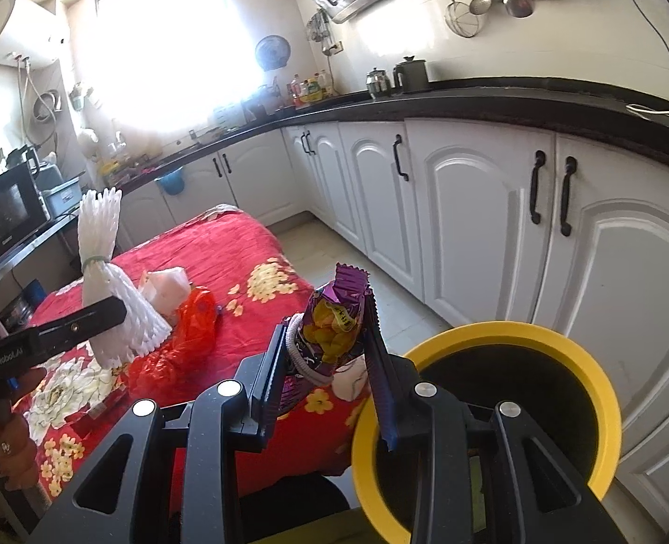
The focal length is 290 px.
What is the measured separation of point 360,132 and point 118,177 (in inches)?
70.95

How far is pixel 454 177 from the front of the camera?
1.815 ft

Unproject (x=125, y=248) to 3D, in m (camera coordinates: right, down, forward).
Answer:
(-1.337, -0.139, 1.489)

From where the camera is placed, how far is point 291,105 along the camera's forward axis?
1.820 metres

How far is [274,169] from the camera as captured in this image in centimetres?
169.8

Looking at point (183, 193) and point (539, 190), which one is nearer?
point (539, 190)

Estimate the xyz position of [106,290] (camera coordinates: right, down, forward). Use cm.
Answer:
(-14.5, 1.3, 14.1)

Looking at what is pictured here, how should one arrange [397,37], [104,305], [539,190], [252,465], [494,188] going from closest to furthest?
[104,305], [252,465], [539,190], [494,188], [397,37]

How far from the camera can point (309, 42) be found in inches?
69.81

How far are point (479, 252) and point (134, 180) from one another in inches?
69.94

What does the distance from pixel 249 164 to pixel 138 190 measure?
0.721m

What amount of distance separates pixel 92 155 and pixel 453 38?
2.367 meters

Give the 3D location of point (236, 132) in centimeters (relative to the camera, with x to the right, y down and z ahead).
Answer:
(-63.1, -90.4, 163.6)

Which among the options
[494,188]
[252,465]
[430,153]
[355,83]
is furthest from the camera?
[355,83]

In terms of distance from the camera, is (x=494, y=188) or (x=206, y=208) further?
(x=206, y=208)

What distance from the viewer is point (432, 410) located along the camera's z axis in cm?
7.1

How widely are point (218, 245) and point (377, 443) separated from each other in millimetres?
446

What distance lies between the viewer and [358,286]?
10.0 cm

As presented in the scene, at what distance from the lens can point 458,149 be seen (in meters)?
0.502

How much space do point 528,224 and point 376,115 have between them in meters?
0.485

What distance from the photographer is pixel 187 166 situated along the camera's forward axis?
4.823 ft

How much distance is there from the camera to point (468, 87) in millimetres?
892

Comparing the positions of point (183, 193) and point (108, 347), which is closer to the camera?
point (108, 347)
